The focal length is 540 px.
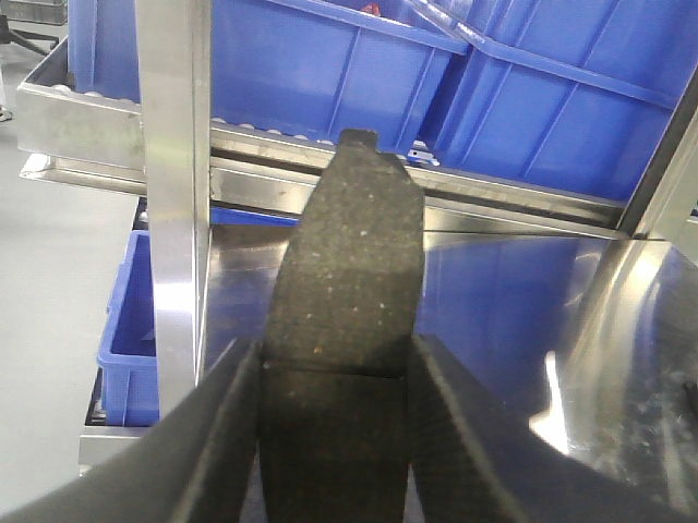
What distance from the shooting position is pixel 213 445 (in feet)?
0.251

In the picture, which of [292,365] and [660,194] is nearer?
[292,365]

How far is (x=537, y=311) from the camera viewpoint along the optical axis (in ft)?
1.864

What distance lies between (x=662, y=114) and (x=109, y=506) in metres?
0.849

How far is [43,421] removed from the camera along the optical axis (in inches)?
49.51

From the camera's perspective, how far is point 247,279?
21.42 inches

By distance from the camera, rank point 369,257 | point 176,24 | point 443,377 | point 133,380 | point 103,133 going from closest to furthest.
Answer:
point 443,377 < point 369,257 < point 176,24 < point 103,133 < point 133,380

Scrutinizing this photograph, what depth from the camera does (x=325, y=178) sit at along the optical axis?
0.413 ft

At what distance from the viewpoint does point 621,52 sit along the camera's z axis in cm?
68.5

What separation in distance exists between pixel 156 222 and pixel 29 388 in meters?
1.004

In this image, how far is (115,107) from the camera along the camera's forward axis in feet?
1.863

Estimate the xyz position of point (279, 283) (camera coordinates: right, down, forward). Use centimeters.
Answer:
(-1.2, 1.0, 11.7)

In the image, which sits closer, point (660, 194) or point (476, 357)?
point (476, 357)

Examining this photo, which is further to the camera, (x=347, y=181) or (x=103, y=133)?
(x=103, y=133)

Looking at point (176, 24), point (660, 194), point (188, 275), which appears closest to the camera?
point (176, 24)

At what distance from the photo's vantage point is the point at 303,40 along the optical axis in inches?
25.51

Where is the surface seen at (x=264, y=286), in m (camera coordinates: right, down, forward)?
(-0.072, 0.050, 0.539)

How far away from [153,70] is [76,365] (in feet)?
3.749

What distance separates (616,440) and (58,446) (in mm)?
1184

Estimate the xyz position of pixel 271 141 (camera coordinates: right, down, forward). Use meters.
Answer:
(-0.075, -0.109, 0.621)

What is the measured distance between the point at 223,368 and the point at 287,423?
0.021 meters

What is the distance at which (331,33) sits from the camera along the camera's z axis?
64.7 cm

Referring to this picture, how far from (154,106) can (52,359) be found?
1142 millimetres
